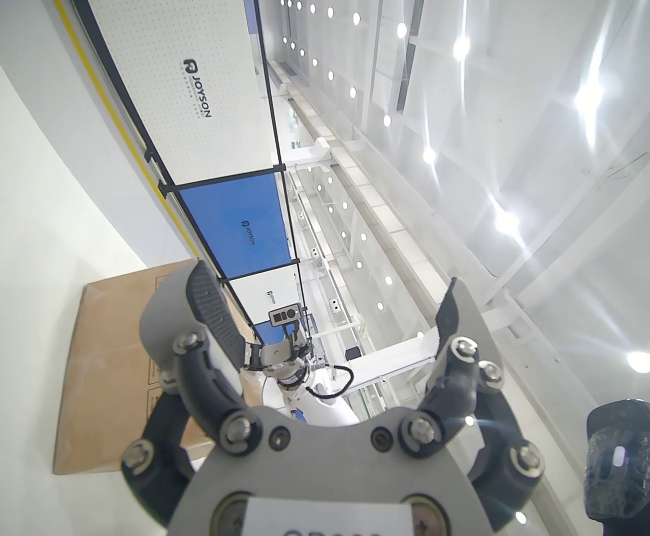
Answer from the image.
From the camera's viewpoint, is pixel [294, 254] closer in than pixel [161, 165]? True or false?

false

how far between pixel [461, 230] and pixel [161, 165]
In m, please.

about 6.35 m

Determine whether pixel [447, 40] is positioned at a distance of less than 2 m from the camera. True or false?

false

